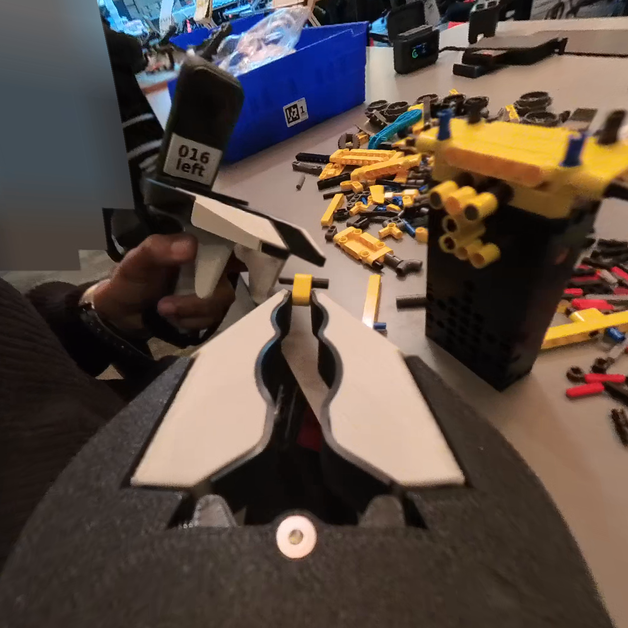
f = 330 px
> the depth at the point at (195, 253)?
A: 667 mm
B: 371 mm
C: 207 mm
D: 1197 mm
C
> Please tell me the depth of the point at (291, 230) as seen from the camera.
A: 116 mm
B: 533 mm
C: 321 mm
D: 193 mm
D
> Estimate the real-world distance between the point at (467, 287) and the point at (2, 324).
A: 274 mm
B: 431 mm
A
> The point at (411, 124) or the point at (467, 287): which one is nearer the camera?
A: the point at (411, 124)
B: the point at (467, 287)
B
